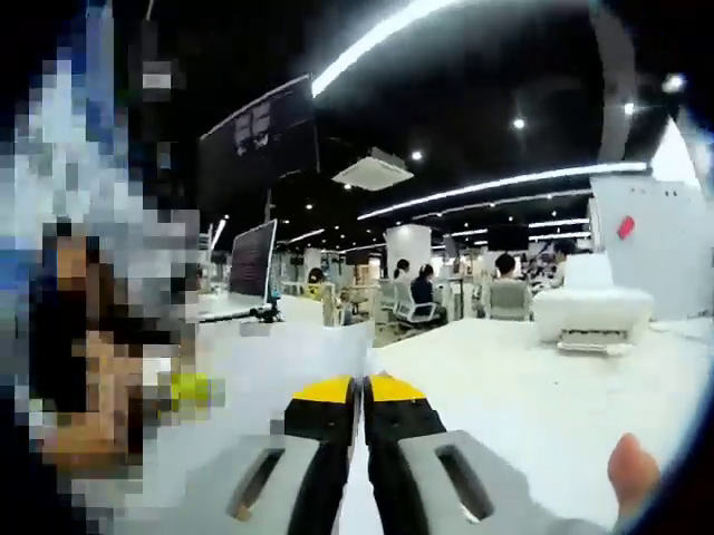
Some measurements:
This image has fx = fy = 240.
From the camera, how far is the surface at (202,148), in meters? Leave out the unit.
0.748
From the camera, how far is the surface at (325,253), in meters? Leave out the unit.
5.182
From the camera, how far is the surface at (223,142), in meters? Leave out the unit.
0.696
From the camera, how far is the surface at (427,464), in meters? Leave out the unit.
0.045
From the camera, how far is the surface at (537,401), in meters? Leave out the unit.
0.254
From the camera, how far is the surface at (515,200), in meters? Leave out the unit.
4.212
